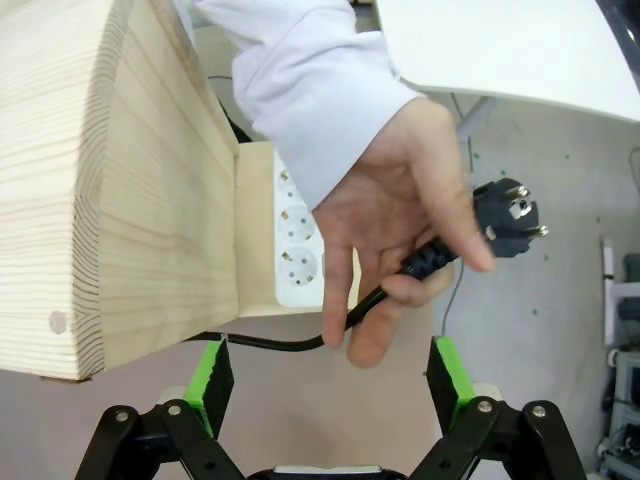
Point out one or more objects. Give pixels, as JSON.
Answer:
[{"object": "cable", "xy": [270, 343]}]

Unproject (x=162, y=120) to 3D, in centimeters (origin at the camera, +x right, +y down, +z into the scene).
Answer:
(-9.0, -7.2, 18.4)

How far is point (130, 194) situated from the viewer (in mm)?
148

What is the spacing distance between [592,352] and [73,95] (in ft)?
6.258

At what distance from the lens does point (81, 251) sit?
0.350ft

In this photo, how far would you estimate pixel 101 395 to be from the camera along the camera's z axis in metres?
0.413

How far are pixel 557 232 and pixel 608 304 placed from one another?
1.500ft

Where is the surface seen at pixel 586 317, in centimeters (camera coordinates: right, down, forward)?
(122.4, 31.9, 133.3)

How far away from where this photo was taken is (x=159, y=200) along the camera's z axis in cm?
18.2

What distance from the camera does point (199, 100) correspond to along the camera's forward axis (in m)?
0.258

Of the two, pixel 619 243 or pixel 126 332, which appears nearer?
pixel 126 332

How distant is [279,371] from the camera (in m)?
0.427

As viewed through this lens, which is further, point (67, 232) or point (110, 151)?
point (110, 151)

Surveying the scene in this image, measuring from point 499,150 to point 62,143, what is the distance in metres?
1.620

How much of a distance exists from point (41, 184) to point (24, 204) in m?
0.011

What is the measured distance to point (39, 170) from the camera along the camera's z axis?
0.341ft

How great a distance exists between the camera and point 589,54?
52.5 centimetres

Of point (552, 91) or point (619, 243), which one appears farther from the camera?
point (619, 243)
